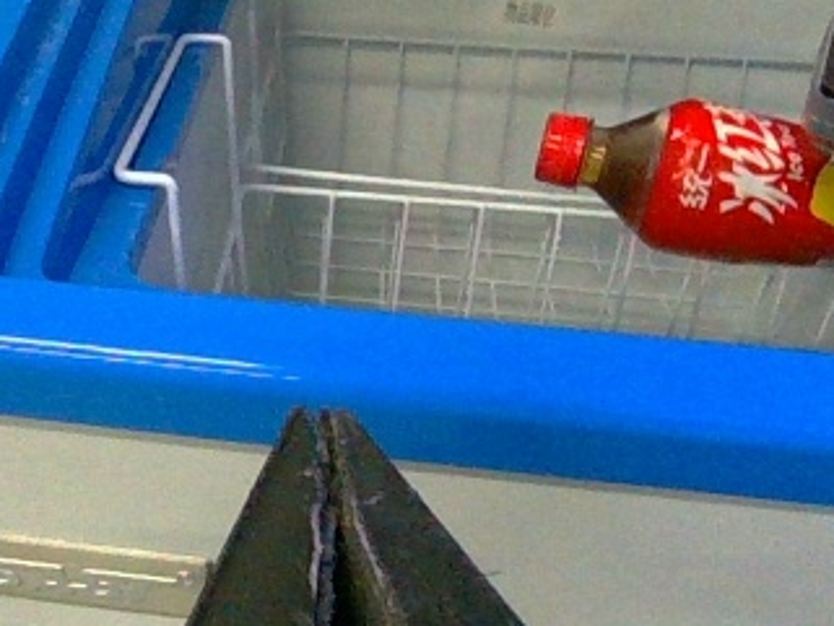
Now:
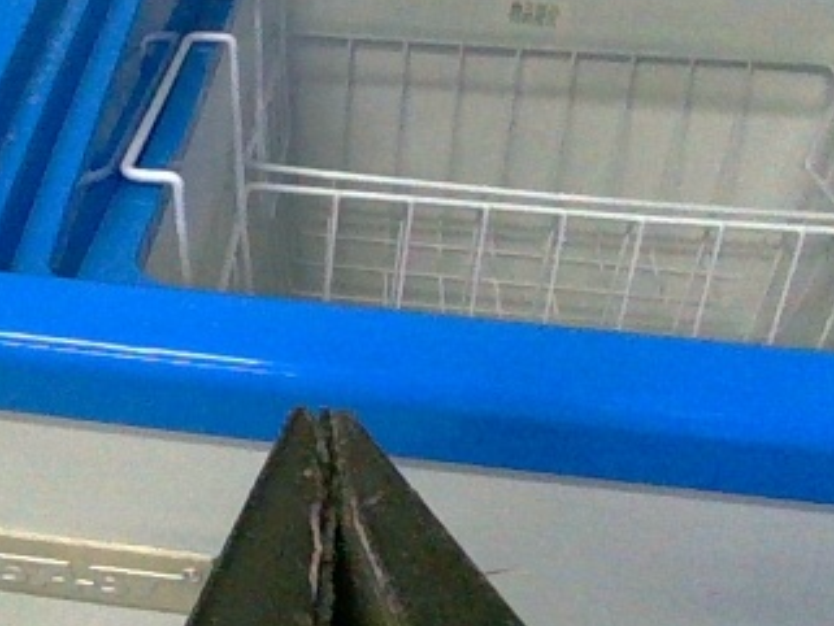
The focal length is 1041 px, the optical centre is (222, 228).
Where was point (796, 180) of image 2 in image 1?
hidden
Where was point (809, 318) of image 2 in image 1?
[805, 317]
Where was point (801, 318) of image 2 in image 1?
[797, 317]
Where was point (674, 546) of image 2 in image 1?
[671, 548]
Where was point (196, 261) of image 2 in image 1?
[190, 263]
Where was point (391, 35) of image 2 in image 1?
[386, 35]
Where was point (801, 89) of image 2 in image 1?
[797, 87]
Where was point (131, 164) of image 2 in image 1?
[124, 167]
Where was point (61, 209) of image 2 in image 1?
[54, 211]
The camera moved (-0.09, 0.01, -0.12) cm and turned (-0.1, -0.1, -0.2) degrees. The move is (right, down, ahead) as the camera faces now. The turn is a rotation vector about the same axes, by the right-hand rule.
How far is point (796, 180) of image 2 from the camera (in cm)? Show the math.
In image 1: hidden, so can't triangulate
Depth by eye ≈ 74.3 cm
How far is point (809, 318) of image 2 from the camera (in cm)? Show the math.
In image 1: (805, 317)
Lens distortion: small
Corrected for the turn = (805, 317) rotated by (0.1, 0.1, 0.2) degrees = (807, 317)
Parallax in x = 807 - 809 = -2 px, too small to triangulate
Depth by eye ≈ 64.2 cm
